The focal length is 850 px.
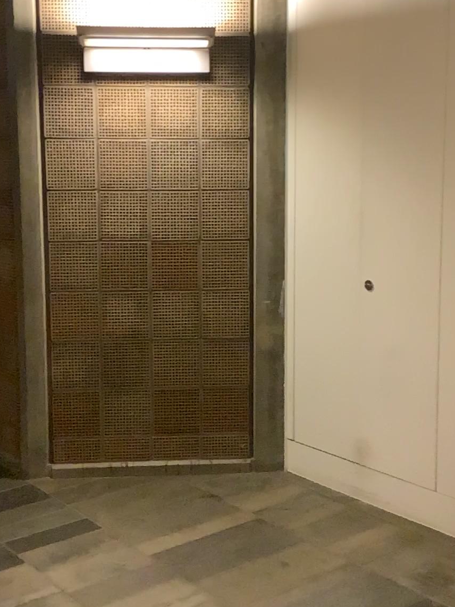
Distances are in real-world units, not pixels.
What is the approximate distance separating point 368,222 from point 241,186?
28.2 inches

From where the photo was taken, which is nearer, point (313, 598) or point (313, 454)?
point (313, 598)

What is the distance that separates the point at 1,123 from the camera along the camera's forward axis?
430 centimetres

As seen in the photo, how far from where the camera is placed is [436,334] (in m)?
3.61

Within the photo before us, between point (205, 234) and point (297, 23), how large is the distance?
1.12 m

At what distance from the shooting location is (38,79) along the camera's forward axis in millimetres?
4027

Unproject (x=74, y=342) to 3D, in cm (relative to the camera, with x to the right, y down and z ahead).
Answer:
(-77, 20, 425)

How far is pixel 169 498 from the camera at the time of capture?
4033mm

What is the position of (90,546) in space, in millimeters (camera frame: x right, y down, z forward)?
(-563, 989, 3504)

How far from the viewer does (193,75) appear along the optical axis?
4.07 metres

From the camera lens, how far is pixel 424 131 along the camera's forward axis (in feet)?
11.6

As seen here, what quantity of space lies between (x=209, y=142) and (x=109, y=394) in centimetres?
136

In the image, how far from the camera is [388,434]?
386 centimetres

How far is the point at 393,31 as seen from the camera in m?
3.61

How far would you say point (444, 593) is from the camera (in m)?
3.13

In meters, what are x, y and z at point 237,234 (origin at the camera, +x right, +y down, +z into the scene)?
(0.05, -0.34, 4.24)

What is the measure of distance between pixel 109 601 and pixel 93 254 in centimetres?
174

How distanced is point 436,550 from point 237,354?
1.37 metres

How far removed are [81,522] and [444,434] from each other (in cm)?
161
